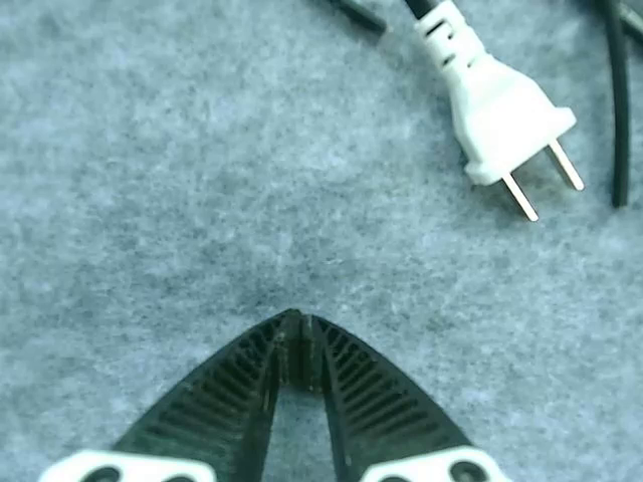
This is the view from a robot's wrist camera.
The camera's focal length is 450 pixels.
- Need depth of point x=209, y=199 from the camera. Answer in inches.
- 5.3 inches.
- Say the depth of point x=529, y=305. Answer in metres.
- 0.135 metres.
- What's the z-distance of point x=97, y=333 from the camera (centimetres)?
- 14.0 centimetres.
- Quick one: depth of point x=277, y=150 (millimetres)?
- 134 millimetres.
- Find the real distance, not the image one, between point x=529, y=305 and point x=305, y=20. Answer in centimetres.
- 10.6 centimetres.
